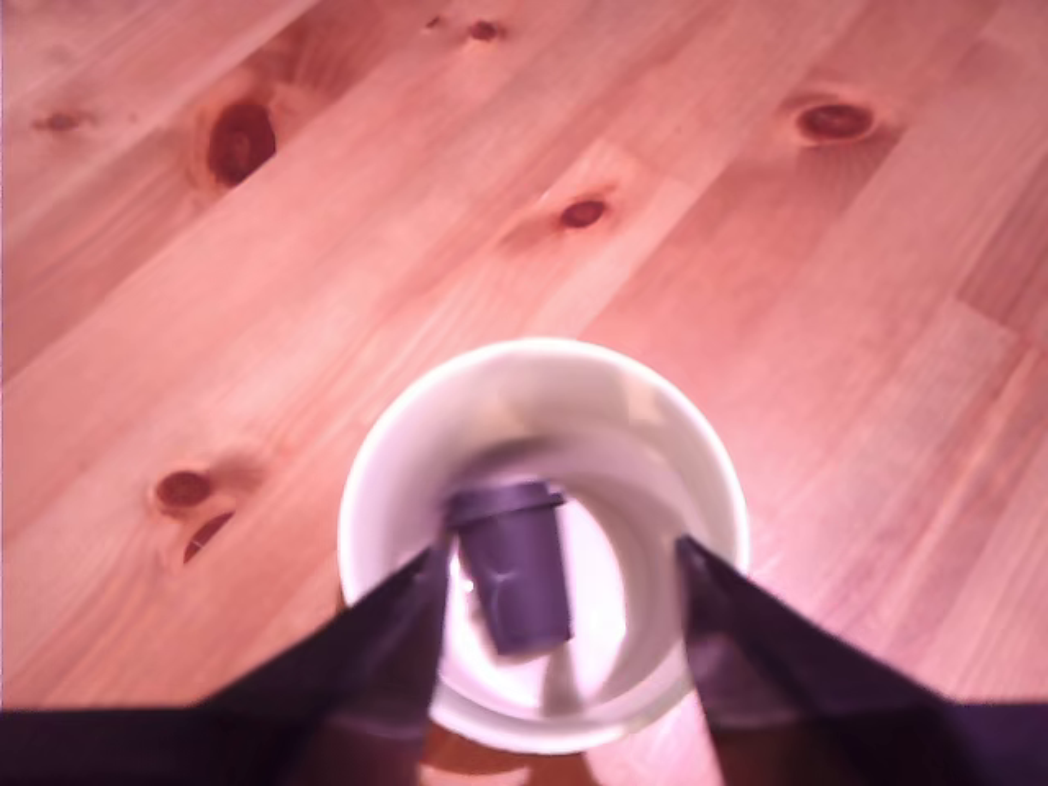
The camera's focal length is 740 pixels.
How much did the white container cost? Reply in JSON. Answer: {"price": null, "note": "can't tell from the photo"}
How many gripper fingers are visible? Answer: There are two gripper fingers visible.
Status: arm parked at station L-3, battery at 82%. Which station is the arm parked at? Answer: The arm is parked at station L-3.
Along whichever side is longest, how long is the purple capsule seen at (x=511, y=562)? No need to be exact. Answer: 5 cm
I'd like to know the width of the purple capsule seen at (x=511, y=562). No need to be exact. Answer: 3 cm
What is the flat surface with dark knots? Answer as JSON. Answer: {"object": "wooden surface"}
